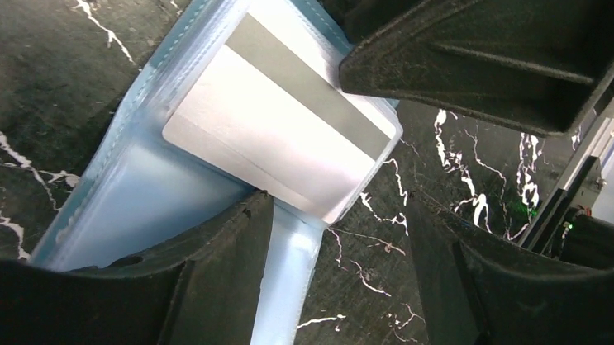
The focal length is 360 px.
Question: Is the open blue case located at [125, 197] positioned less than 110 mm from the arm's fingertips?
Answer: yep

